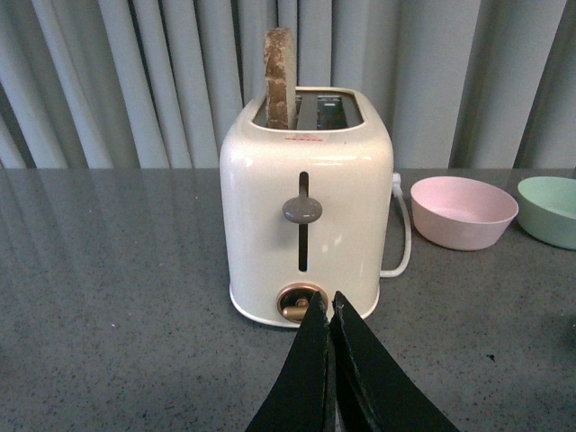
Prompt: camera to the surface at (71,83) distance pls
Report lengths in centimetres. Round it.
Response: 54 cm

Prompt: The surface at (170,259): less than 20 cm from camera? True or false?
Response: false

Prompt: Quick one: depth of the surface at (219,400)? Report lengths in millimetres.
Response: 252 mm

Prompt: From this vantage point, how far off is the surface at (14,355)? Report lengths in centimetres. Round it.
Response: 29 cm

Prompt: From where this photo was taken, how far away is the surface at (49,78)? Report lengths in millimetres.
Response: 563 mm

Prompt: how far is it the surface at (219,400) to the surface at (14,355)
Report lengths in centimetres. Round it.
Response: 17 cm

